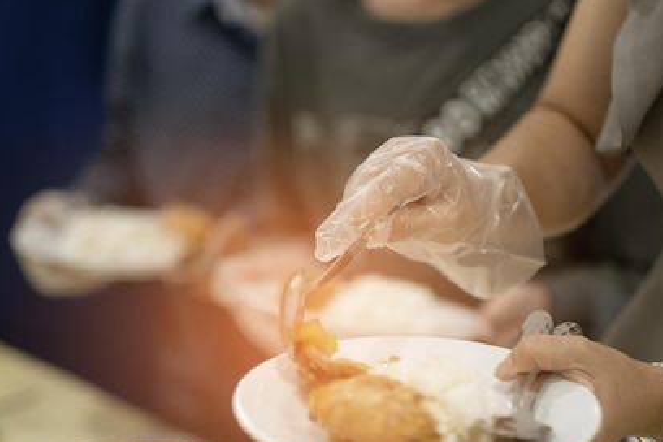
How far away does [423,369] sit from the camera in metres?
1.02

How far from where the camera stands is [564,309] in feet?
6.18

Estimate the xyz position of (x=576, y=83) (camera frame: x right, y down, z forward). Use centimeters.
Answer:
(32, -18, 147)

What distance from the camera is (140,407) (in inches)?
134

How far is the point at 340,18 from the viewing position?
222 centimetres

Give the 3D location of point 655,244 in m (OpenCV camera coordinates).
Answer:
(0.57, 0.04, 1.98)

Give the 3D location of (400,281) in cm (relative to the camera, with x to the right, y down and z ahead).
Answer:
(12, 11, 197)

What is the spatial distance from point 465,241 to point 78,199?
1713mm

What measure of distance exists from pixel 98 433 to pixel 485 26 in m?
1.01

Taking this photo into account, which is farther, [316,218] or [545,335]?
[316,218]

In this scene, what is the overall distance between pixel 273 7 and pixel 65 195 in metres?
0.77

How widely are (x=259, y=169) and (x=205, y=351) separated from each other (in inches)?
24.2

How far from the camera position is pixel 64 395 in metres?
2.28

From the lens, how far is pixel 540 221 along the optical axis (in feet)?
4.60

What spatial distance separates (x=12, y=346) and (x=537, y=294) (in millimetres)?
2283

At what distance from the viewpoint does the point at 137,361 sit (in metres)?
3.38

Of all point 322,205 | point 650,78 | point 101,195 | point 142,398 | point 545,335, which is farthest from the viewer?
point 142,398

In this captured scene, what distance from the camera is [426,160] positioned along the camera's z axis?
1176 millimetres

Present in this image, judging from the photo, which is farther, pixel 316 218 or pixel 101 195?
pixel 101 195

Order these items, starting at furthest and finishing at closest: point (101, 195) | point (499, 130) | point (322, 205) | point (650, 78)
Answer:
point (101, 195), point (322, 205), point (499, 130), point (650, 78)

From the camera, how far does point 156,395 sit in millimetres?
3358

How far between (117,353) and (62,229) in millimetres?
853

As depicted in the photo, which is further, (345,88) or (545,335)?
(345,88)
